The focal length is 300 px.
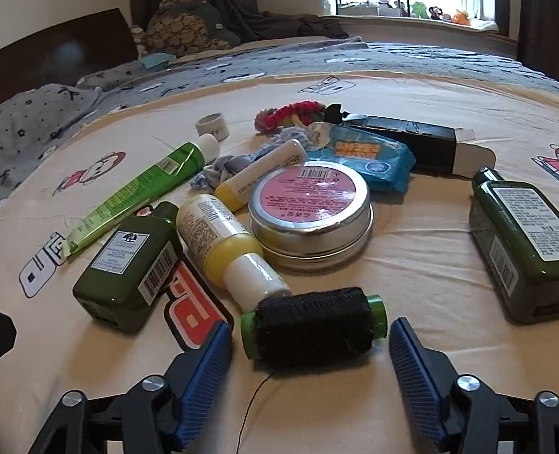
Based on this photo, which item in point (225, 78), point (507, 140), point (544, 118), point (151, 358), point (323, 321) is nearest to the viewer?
point (323, 321)

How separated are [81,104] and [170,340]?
0.99 m

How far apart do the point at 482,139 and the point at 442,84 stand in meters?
0.23

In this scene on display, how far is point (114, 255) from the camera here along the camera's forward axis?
0.14 m

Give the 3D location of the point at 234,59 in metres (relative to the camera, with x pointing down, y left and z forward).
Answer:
(-0.572, 0.162, 0.902)

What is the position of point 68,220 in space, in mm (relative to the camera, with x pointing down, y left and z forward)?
(-12, 217, 250)

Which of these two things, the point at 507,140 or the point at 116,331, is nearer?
the point at 116,331

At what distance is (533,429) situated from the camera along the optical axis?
42 millimetres

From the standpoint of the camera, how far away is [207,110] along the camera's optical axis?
0.43 metres

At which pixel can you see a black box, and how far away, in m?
[420,135], 0.192 m

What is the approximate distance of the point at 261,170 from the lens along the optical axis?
186 mm

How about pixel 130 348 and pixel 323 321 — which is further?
pixel 130 348

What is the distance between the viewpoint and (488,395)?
5.6cm

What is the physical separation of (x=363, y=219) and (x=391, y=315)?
5.0cm

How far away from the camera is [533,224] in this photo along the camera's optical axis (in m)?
0.10

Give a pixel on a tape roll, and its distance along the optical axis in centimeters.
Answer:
[212, 126], 29.9 centimeters

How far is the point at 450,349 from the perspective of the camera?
9.8cm

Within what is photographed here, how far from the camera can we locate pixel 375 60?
55.0 cm

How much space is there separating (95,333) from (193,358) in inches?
3.52

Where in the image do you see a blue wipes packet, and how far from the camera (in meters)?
(367, 153), 0.189 meters

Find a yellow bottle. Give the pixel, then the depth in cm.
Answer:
[226,248], 13.5 cm
